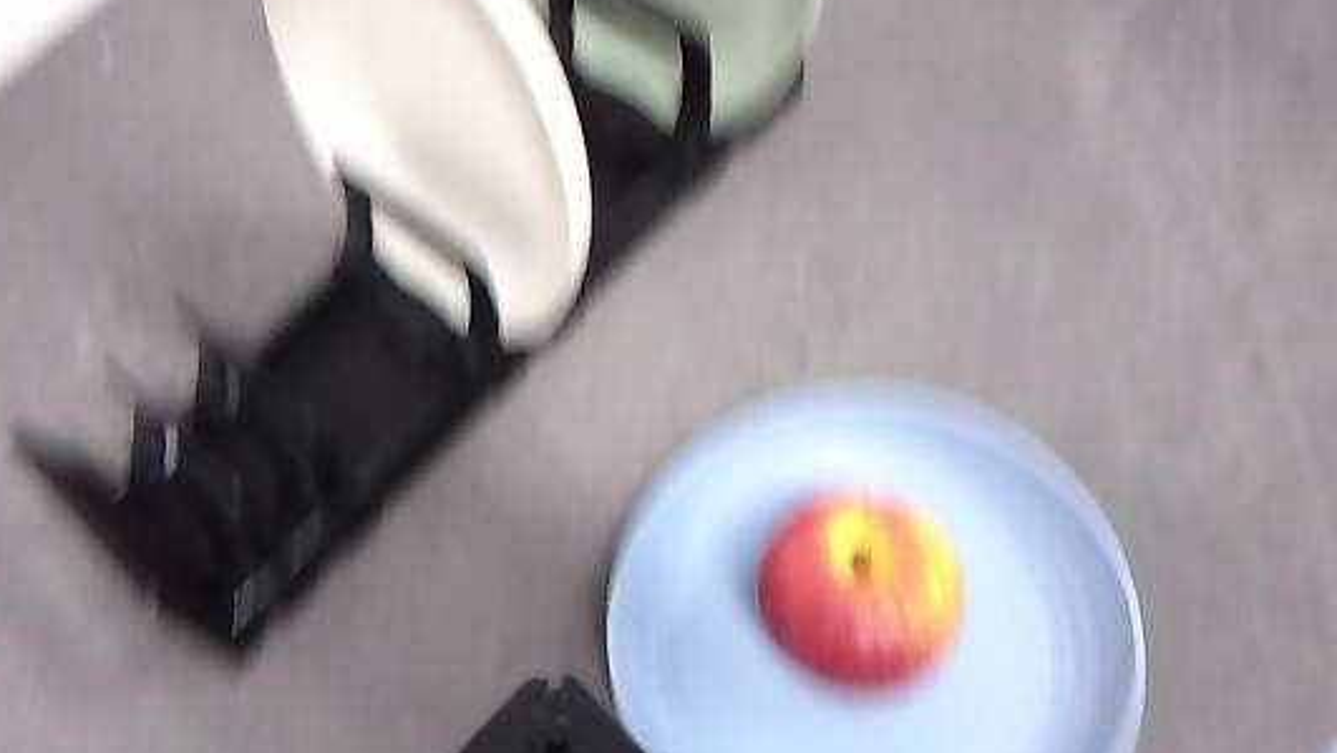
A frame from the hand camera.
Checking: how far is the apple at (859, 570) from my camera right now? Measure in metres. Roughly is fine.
0.46 metres, roughly.
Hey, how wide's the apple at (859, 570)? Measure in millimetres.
79 millimetres, roughly.
